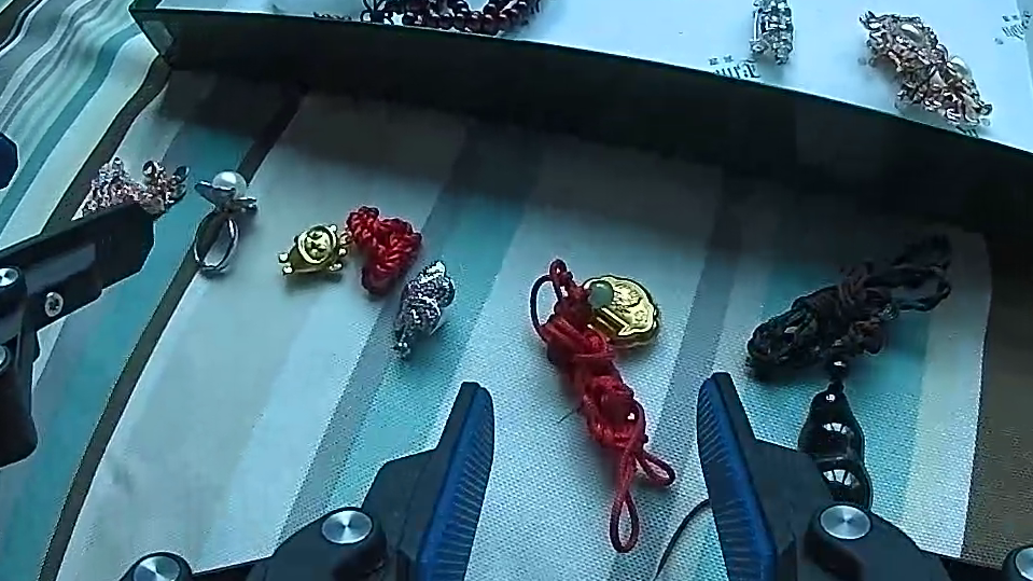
If this photo were printed on thin paper and held up to a light, would the gold charm at (x=627, y=314) look to the right or left of the black bell-shaped charm at (x=831, y=436) when seen from the front?
left
If the gold charm at (x=627, y=314) and the black bell-shaped charm at (x=831, y=436) swapped places, would the gold charm at (x=627, y=314) end up farther right in the picture?
yes
